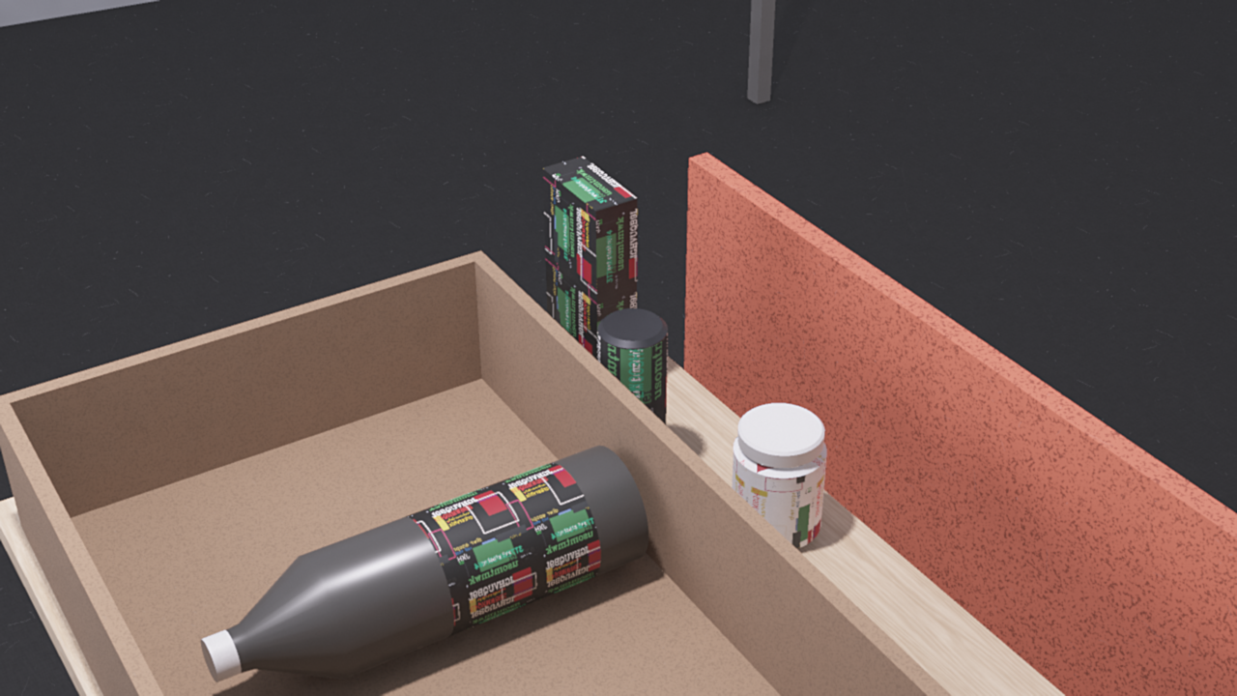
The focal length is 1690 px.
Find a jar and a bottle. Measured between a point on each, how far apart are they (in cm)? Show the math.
Jar: at (782, 468), depth ≈ 121.3 cm
Bottle: at (440, 571), depth ≈ 112.7 cm
Gap in the image plane ≈ 24.5 cm
Depth gap = 121.3 - 112.7 = 8.6 cm
Distance = √(gap in the image plane² + depth gap²) = √(24.5² + 8.6²) = 26.0 cm
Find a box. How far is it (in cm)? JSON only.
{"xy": [588, 247], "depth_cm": 133.4}
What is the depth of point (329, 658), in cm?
110.3
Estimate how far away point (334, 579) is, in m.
1.104
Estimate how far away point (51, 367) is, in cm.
262.2
